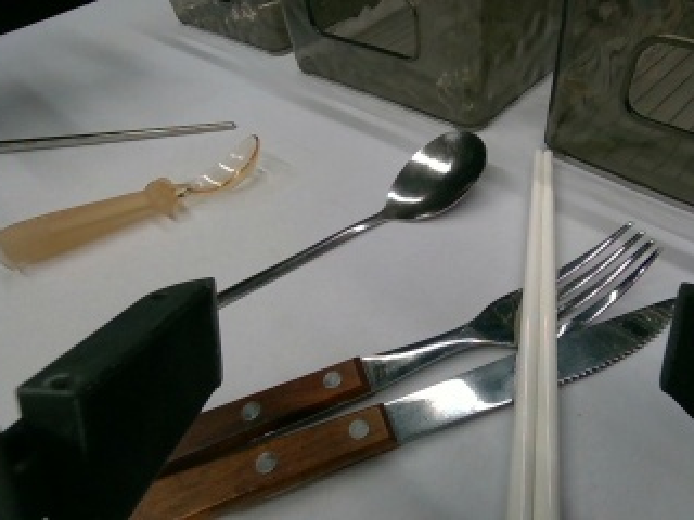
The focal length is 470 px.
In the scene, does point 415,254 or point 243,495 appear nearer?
point 243,495

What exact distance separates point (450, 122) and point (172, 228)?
0.15 metres

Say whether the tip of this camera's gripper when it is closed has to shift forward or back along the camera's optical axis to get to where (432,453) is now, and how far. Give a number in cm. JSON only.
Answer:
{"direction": "forward", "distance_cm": 2.4}

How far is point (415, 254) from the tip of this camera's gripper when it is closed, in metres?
0.08

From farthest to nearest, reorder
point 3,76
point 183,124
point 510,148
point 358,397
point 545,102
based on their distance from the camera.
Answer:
point 3,76 → point 183,124 → point 545,102 → point 510,148 → point 358,397

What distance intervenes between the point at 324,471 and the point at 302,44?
0.26 meters

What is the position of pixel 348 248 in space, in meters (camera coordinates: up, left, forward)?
(0.005, -0.001, 0.199)

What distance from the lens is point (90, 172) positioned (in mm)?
285

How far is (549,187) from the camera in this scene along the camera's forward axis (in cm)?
19.7

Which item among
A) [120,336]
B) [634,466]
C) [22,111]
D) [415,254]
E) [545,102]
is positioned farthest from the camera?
[22,111]

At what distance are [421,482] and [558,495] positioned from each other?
0.04m

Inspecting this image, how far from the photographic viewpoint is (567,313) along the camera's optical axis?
0.501 ft

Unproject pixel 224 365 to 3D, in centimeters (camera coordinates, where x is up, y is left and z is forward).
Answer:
(-3.7, 4.3, 17.1)

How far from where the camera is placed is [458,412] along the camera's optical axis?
13.9cm

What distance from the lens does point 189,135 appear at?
0.953 feet

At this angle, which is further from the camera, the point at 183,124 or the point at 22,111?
the point at 22,111

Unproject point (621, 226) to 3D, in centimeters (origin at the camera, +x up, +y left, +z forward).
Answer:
(1.3, -10.9, 17.7)

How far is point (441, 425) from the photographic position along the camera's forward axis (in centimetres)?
13.8

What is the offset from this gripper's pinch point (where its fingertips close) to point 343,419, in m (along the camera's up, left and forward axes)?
(-0.040, 0.020, 0.028)

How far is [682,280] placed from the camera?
155 mm

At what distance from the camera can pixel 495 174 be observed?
211 mm

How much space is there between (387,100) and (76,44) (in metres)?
0.32

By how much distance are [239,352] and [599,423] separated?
121mm

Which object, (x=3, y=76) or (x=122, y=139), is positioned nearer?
(x=122, y=139)

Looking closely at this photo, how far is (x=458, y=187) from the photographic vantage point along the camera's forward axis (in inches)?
7.64

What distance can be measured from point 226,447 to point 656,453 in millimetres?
122

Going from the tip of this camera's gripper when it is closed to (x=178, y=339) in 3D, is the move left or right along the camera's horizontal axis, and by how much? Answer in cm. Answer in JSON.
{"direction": "left", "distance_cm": 4.7}
